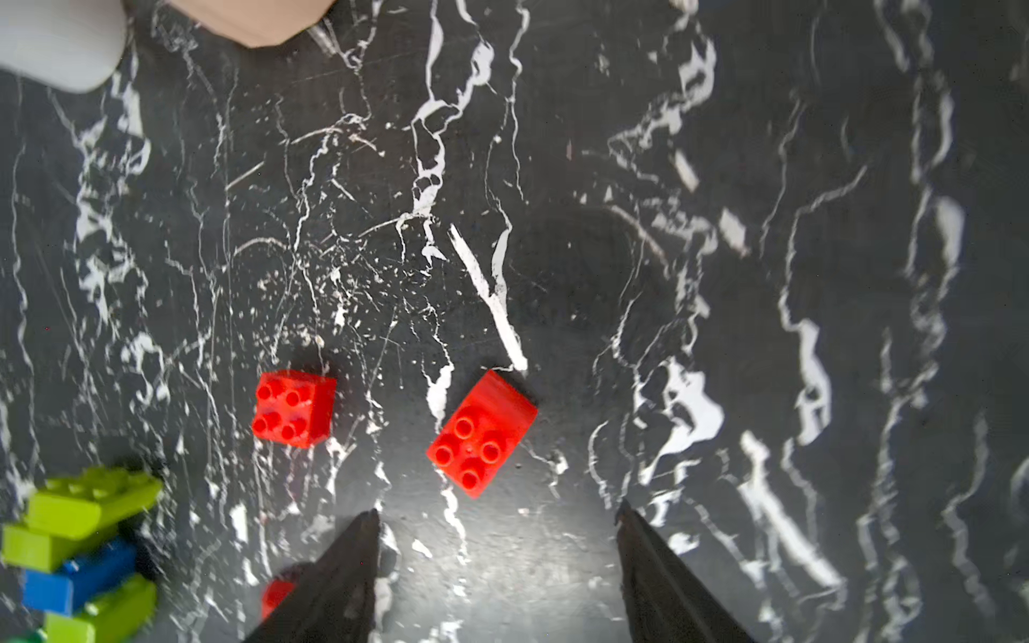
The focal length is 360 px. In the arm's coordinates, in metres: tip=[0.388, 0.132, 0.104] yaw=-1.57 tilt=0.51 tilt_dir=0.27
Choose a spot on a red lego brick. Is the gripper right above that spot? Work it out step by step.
Red lego brick: at (487, 425)
Going straight down, the gripper lands at: (528, 437)
Gap right in the picture: about -0.017 m
Gap up in the picture: about 0.010 m
Picture right, in the arm's axes = (cos(yaw), sin(yaw)) = (cos(-1.57), sin(-1.57)) = (0.001, -1.000)
Picture up, in the arm's axes = (-sin(yaw), cos(yaw)) = (1.000, 0.001)
Move = gap right * picture right + gap up * picture up = -0.017 * (0.001, -1.000) + 0.010 * (1.000, 0.001) = (0.010, 0.017) m
Target = tip + move = (0.388, 0.132) + (0.010, 0.017) = (0.398, 0.149) m
Length of the move = sqrt(0.010^2 + 0.017^2) = 0.01972 m
Lined up (within 0.02 m)? 0.01972 < 0.02, so yes
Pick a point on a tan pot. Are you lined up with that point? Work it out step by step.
Tan pot: at (259, 23)
Going straight down, the gripper lands at: (528, 437)
Gap right in the picture: about -0.139 m
Gap up in the picture: about 0.199 m
Picture right, in the arm's axes = (cos(yaw), sin(yaw)) = (cos(-1.57), sin(-1.57)) = (0.001, -1.000)
Picture up, in the arm's axes = (-sin(yaw), cos(yaw)) = (1.000, 0.001)
Move = gap right * picture right + gap up * picture up = -0.139 * (0.001, -1.000) + 0.199 * (1.000, 0.001) = (0.199, 0.139) m
Target = tip + move = (0.388, 0.132) + (0.199, 0.139) = (0.587, 0.271) m
Length of the move = sqrt(0.199^2 + 0.139^2) = 0.243 m
Lined up (within 0.02 m)? 0.243 >= 0.02, so no
